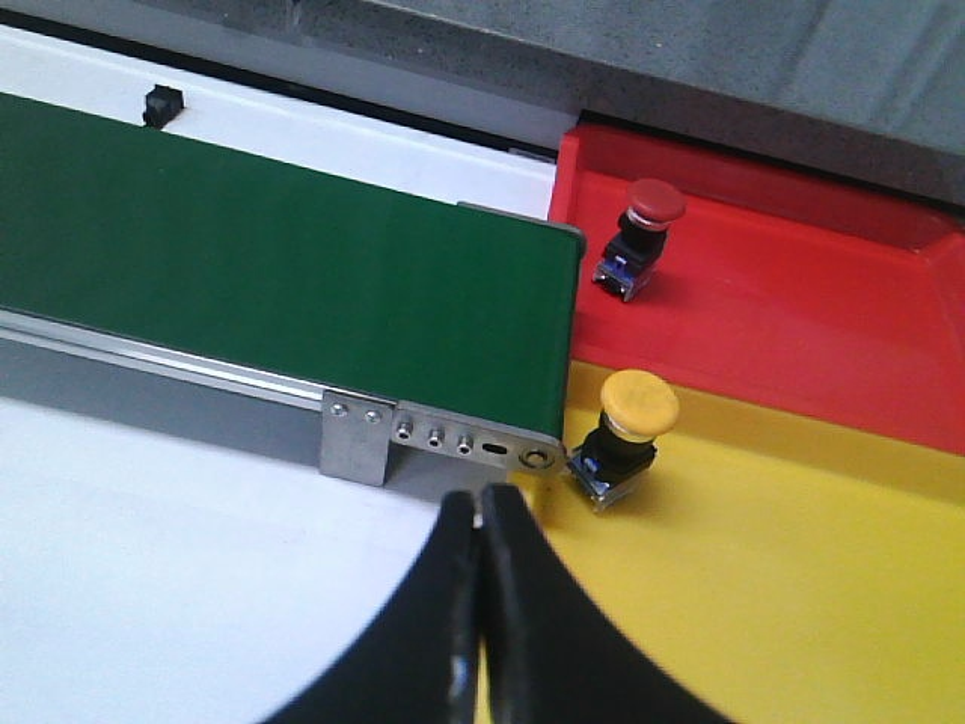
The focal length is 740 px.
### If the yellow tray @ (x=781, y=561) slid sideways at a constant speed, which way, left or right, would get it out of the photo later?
left

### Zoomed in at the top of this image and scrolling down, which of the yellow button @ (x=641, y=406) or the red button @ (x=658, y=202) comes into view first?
the red button

